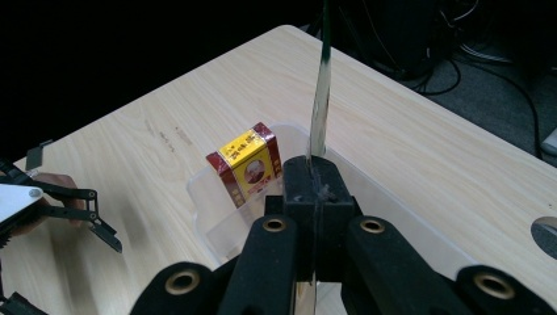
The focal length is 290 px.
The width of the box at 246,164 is 0.06 meters.
